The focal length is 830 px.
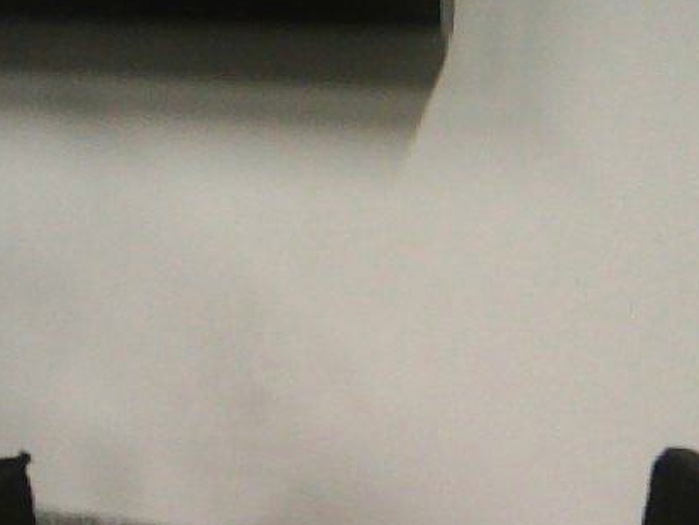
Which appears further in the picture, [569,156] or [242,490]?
[242,490]

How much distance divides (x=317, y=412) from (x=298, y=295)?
0.249 feet

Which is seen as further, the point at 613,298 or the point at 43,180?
the point at 43,180

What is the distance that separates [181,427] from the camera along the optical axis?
1.777ft

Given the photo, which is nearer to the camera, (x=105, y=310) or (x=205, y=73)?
(x=205, y=73)

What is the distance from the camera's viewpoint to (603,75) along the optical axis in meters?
0.453

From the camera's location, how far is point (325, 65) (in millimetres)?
481

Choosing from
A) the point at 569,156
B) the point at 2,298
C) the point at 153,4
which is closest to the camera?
the point at 153,4

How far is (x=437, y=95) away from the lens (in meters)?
0.472

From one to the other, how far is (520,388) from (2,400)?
348 millimetres

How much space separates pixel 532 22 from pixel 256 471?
320mm

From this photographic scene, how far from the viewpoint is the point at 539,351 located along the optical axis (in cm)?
48.7

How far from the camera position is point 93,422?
0.555 metres

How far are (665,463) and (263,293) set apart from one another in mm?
414

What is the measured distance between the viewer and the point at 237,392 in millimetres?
530

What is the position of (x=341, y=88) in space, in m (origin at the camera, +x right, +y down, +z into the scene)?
(-0.005, -0.100, 0.482)

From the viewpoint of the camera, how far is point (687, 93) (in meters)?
0.448

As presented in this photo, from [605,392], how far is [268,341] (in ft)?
0.674

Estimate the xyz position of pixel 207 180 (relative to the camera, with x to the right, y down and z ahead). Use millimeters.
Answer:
(-87, -50, 508)

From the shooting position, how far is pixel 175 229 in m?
0.519

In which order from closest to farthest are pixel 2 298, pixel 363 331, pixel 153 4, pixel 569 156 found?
1. pixel 153 4
2. pixel 569 156
3. pixel 363 331
4. pixel 2 298

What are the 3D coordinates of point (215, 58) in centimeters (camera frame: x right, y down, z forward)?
(-7.9, -12.0, 49.3)

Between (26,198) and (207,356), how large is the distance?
0.154 metres
